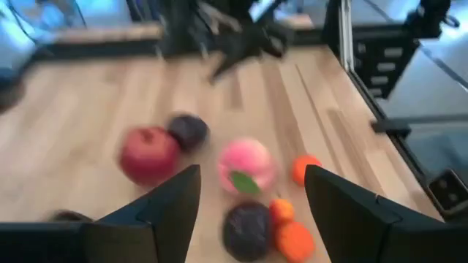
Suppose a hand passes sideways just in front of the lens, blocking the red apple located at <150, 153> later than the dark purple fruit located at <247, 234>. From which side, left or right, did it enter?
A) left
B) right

B)

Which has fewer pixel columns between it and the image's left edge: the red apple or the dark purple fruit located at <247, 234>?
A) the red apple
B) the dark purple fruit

A)

